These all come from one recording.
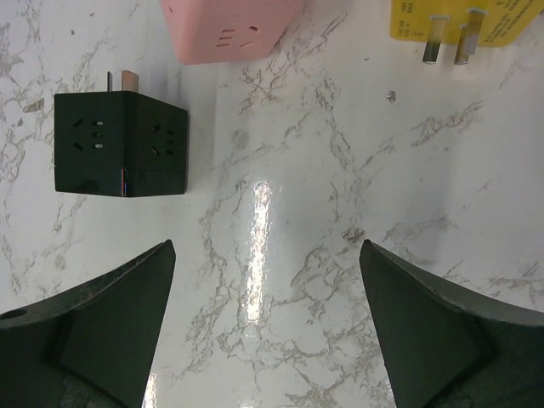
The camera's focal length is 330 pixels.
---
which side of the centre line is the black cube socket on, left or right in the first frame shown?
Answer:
left
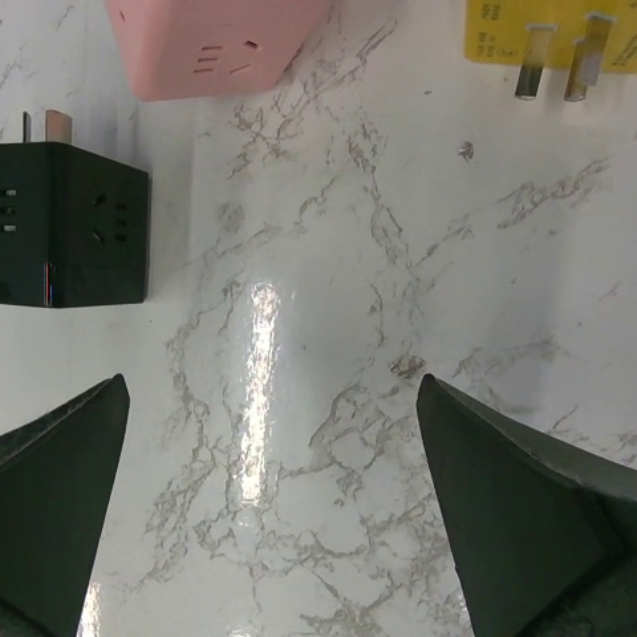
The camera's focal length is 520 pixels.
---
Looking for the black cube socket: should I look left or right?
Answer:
left
